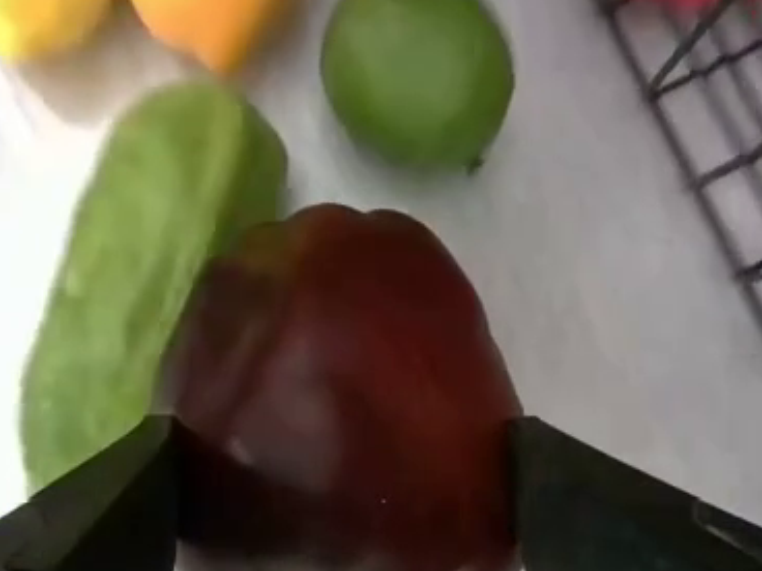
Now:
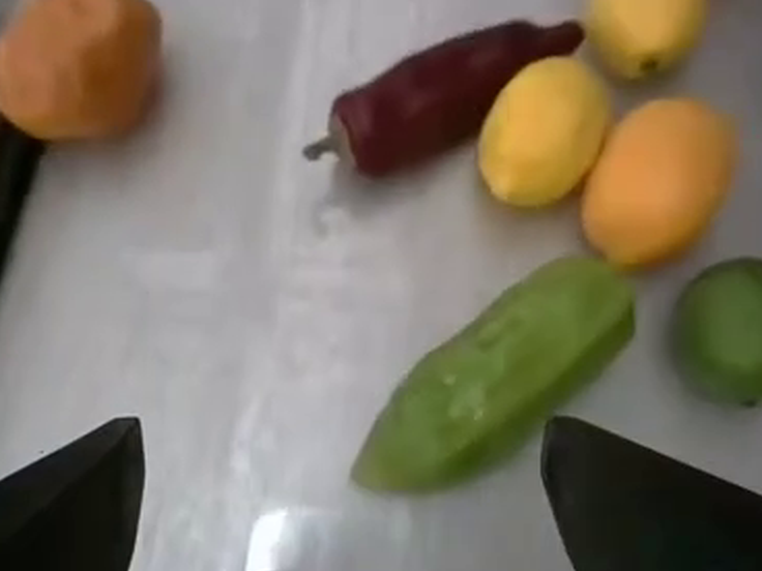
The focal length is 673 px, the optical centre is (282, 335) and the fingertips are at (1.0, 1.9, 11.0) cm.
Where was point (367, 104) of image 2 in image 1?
out of view
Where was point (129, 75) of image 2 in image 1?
out of view
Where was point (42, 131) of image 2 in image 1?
out of view
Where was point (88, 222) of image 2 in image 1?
out of view
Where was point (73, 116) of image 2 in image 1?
out of view
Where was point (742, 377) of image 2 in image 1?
[443, 137]
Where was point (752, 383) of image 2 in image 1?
[463, 134]
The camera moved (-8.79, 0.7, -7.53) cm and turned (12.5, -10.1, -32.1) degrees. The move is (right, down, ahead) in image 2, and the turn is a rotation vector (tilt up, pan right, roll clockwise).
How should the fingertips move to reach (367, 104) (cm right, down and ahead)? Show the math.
Match in image 1: out of view, so can't triangulate
Depth by eye ≈ 28.1 cm
Right of the camera = (x - centre x) · depth / focal length = (367 - 282) · 28.1 / 673 = 3.5 cm
Down from the camera = (y - centre y) · depth / focal length = (104 - 335) · 28.1 / 673 = -9.6 cm
From the fingertips = (right, down, depth) - fingertips = (3.5, -9.6, 28.1) - (1.0, 1.9, 11.0) = (2.5, -11.5, 17.1) cm
Would closing now pinch that exact spot? no
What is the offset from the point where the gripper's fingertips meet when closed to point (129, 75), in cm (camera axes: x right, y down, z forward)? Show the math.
Match in image 1: out of view, so can't triangulate
Depth by eye ≈ 30.7 cm
Right of the camera = (x - centre x) · depth / focal length = (129 - 282) · 30.7 / 673 = -7.0 cm
Down from the camera = (y - centre y) · depth / focal length = (75 - 335) · 30.7 / 673 = -11.9 cm
From the fingertips = (right, down, depth) - fingertips = (-7.0, -11.9, 30.7) - (1.0, 1.9, 11.0) = (-8.0, -13.8, 19.7) cm
Would closing now pinch that exact spot? no
